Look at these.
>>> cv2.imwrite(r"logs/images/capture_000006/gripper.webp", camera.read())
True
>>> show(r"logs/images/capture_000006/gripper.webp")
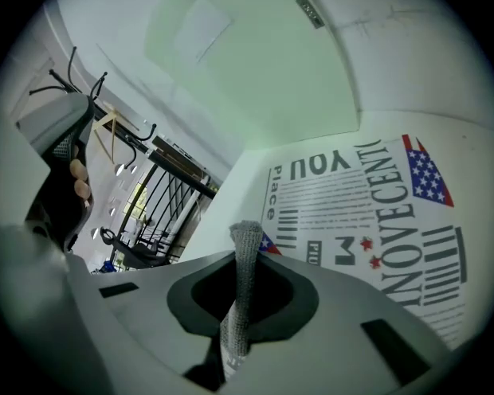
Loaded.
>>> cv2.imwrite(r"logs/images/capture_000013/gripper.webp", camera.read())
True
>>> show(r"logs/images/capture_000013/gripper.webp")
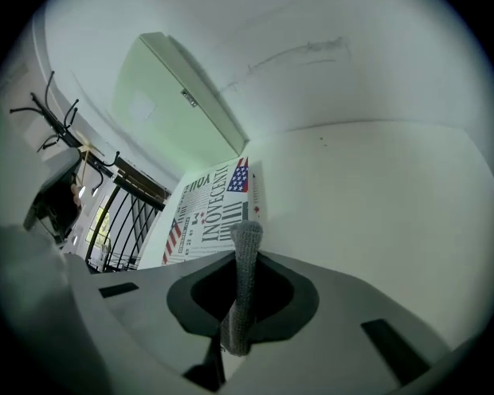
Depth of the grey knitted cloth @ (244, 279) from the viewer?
8.5 centimetres
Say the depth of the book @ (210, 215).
16.7 centimetres
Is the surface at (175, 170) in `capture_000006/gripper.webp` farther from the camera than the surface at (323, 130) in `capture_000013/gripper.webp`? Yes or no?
yes
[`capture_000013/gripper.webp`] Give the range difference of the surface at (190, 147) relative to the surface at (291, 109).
8.0 centimetres
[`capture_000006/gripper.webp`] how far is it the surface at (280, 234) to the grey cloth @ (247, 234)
3.3 centimetres
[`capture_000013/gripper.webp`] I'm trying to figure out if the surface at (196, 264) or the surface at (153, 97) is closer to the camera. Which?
the surface at (196, 264)
